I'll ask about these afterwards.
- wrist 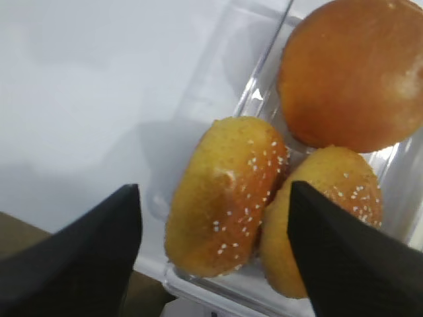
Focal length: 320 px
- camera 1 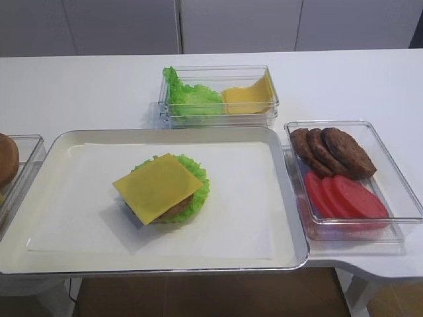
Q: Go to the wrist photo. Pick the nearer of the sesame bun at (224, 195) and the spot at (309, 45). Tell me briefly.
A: The sesame bun at (224, 195), I think.
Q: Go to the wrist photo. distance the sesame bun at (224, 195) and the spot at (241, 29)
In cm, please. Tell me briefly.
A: Estimated: 13 cm.
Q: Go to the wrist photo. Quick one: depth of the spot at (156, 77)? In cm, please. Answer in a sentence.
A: The spot at (156, 77) sits about 23 cm away.
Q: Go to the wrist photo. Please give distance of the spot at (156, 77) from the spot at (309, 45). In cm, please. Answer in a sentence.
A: It's about 10 cm.
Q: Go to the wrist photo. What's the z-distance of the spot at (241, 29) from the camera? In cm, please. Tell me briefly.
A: About 23 cm.
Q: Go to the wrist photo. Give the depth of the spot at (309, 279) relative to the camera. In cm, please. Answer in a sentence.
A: It's 10 cm away.
